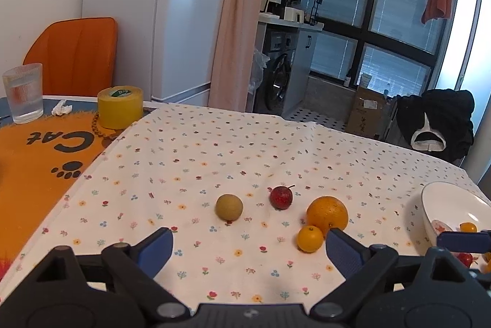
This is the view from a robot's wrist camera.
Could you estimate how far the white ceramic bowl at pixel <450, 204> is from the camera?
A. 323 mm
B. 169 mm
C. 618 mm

A

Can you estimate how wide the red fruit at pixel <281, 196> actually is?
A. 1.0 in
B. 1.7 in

A

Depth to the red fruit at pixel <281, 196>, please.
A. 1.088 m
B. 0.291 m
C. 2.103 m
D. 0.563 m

B

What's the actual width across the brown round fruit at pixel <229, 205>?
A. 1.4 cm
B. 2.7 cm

B

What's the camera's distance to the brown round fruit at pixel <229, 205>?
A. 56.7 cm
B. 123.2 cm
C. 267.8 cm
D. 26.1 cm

D

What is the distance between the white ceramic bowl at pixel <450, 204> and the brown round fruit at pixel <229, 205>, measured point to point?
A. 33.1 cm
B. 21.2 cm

A

